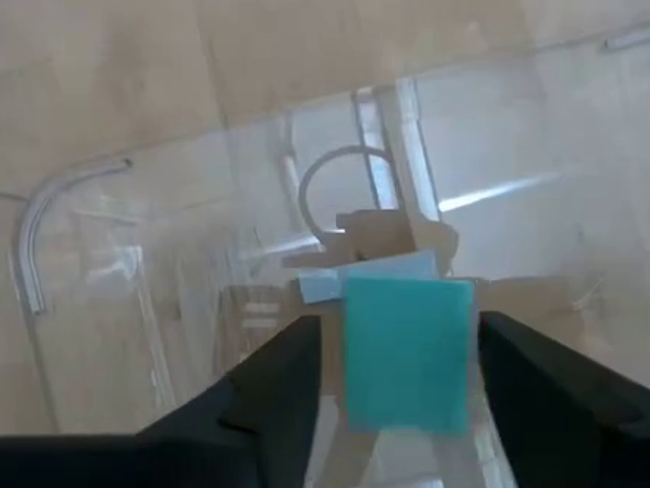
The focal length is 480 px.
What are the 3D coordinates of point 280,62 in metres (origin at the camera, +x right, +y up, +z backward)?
(-0.013, 0.054, -0.145)

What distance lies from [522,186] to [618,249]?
0.110ft

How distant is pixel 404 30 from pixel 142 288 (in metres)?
0.110

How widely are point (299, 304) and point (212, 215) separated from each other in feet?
0.122

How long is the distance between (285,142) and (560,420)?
4.14 inches

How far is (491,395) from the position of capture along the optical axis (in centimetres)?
9.6

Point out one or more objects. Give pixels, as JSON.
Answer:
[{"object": "pale teal block", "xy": [409, 351]}]

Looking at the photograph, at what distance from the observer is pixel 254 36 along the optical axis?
0.146m

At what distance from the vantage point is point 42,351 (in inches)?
5.93

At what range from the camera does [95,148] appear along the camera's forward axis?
0.493 feet

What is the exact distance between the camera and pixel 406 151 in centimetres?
14.1

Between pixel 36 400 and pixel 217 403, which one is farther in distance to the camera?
pixel 36 400

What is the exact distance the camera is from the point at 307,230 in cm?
14.3

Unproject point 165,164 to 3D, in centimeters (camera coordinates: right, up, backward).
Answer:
(-4.8, 2.4, -14.8)

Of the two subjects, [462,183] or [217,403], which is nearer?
[217,403]

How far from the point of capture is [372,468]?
14.0 cm

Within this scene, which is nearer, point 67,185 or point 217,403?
point 217,403

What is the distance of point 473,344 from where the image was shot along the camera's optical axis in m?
0.127
